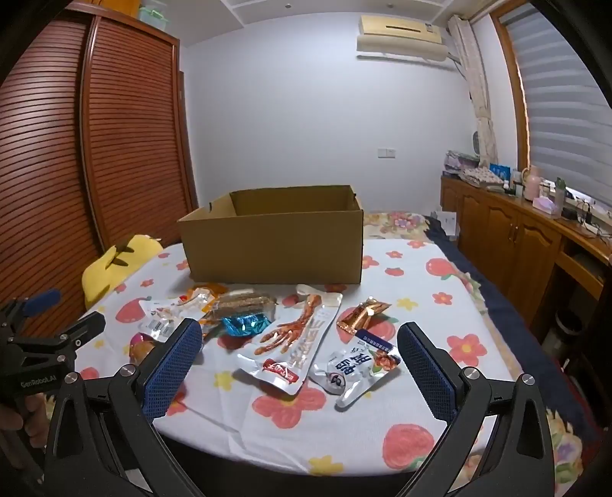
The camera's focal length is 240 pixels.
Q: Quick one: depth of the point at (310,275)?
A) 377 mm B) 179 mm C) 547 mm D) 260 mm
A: A) 377 mm
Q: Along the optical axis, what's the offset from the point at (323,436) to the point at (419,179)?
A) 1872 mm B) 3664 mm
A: A) 1872 mm
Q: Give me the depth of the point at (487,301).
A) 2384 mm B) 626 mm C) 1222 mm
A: B) 626 mm
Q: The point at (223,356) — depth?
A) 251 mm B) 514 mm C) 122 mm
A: A) 251 mm
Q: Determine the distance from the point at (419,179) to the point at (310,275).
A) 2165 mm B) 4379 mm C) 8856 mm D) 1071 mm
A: A) 2165 mm
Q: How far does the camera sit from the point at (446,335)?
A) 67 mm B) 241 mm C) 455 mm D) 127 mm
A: B) 241 mm
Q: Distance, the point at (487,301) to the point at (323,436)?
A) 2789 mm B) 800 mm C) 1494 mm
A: B) 800 mm
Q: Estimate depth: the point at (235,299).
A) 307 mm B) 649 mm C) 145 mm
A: A) 307 mm
